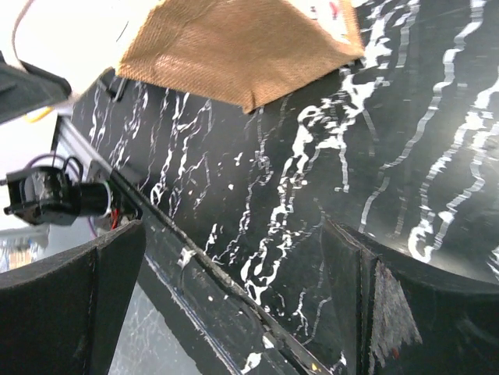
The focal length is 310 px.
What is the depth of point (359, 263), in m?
0.102
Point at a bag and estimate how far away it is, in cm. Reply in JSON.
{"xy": [242, 52], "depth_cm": 25.4}
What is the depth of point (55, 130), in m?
0.738
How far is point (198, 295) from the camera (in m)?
0.404
